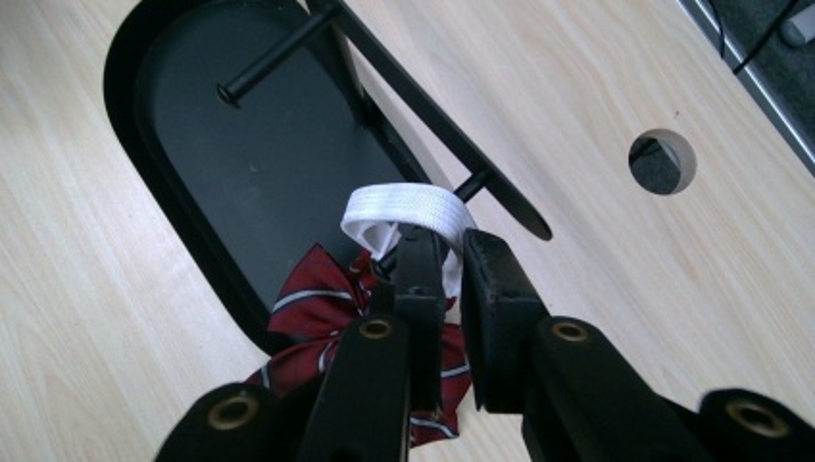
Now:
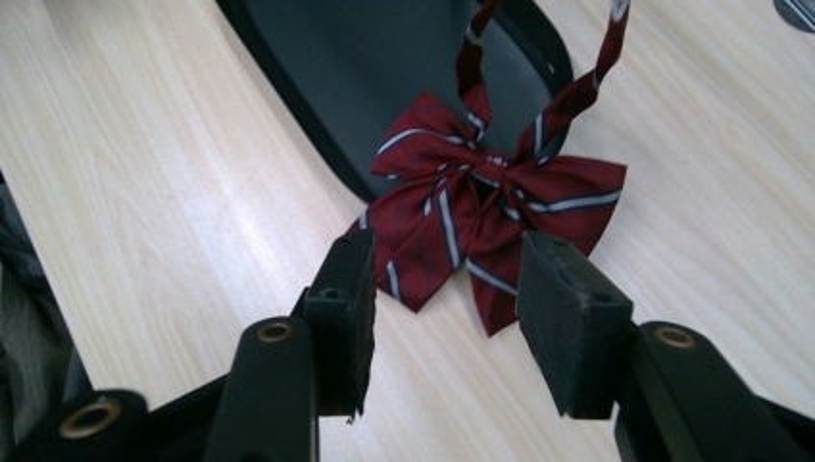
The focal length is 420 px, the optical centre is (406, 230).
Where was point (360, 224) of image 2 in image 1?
[262, 375]
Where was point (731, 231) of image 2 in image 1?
hidden
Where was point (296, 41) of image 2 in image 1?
[204, 170]
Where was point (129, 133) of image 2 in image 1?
[31, 255]
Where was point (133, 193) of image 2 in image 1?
[37, 318]
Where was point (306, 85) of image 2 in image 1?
[214, 216]
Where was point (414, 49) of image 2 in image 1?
[317, 186]
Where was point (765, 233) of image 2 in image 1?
hidden
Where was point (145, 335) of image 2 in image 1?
out of view
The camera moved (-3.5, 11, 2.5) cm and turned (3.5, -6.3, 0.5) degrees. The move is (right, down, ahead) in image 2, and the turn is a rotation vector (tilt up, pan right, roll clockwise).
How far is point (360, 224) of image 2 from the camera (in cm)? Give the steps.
Match in image 1: (262, 375)
Lens distortion: small
With the camera's turn undone = (262, 375) rotated by (-3.5, 6.3, -0.5) degrees = (311, 400)
Disparity in y = 400 - 224 = 176 px
Pixels from centre = 400 - 230 = 170 px
Depth = (focal length * move down - pixels from centre * move ahead) / disparity = (420 * 11 - 170 * 2.5) / 176 = (4620 - 425) / 176 = 4195 / 176 = 23.8 cm
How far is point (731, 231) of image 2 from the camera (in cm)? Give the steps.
Match in image 1: hidden, so can't triangulate
Estimated depth ≈ 24.0 cm
